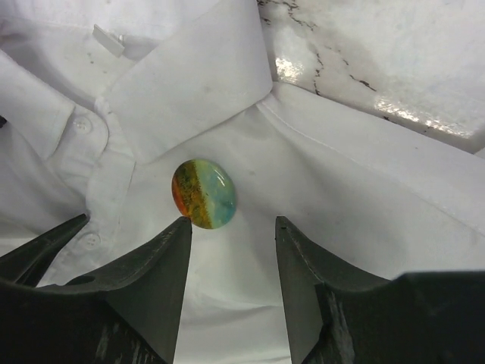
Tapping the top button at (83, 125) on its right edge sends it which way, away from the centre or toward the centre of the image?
away from the centre
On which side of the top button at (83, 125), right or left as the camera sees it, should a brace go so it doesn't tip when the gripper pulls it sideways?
right
